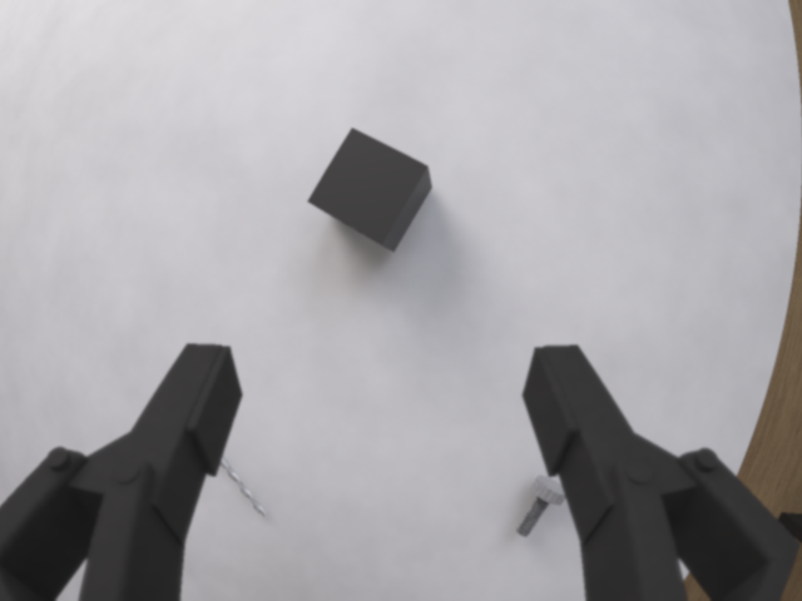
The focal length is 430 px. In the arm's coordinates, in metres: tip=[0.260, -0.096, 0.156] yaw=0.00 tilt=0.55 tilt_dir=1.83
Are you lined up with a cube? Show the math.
Cube: at (372, 188)
Where the gripper would land: (421, 327)
Error right in the image ~ -0.017 m
Error up in the image ~ 0.061 m
Image right, in the arm's axes = (cos(yaw), sin(yaw)) = (cos(0.00), sin(0.00)) = (1.000, 0.000)
Image up, in the arm's axes = (-sin(yaw), cos(yaw)) = (0.000, 1.000)
Move = error right * image right + error up * image up = -0.017 * (1.000, 0.000) + 0.061 * (0.000, 1.000) = (-0.017, 0.061) m
Goal = tip + move = (0.260, -0.096) + (-0.017, 0.061) = (0.243, -0.035) m
Distance to move = sqrt((-0.017)**2 + 0.061**2) = 0.063 m
Lined up (within 0.02 m)? 0.063 >= 0.02, so no
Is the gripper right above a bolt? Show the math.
Bolt: at (545, 496)
Where the gripper would land: (421, 327)
Error right in the image ~ 0.064 m
Error up in the image ~ -0.082 m
Image right, in the arm's axes = (cos(yaw), sin(yaw)) = (cos(0.00), sin(0.00)) = (1.000, 0.000)
Image up, in the arm's axes = (-sin(yaw), cos(yaw)) = (0.000, 1.000)
Move = error right * image right + error up * image up = 0.064 * (1.000, 0.000) + (-0.082) * (0.000, 1.000) = (0.064, -0.082) m
Goal = tip + move = (0.260, -0.096) + (0.064, -0.082) = (0.324, -0.178) m
Distance to move = sqrt(0.064**2 + (-0.082)**2) = 0.104 m
Lined up (within 0.02 m)? 0.104 >= 0.02, so no
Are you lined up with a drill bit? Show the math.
Drill bit: at (242, 486)
Where the gripper would land: (421, 327)
Error right in the image ~ -0.101 m
Error up in the image ~ -0.095 m
Image right, in the arm's axes = (cos(yaw), sin(yaw)) = (cos(0.00), sin(0.00)) = (1.000, 0.000)
Image up, in the arm's axes = (-sin(yaw), cos(yaw)) = (0.000, 1.000)
Move = error right * image right + error up * image up = -0.101 * (1.000, 0.000) + (-0.095) * (0.000, 1.000) = (-0.101, -0.095) m
Goal = tip + move = (0.260, -0.096) + (-0.101, -0.095) = (0.159, -0.191) m
Distance to move = sqrt((-0.101)**2 + (-0.095)**2) = 0.139 m
Lined up (within 0.02 m)? 0.139 >= 0.02, so no
